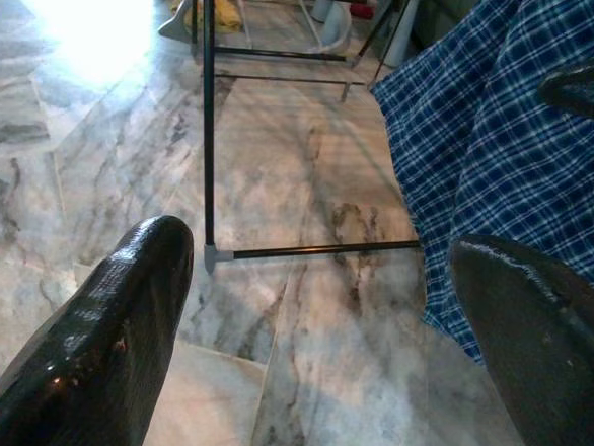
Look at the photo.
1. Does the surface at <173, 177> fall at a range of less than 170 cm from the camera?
yep
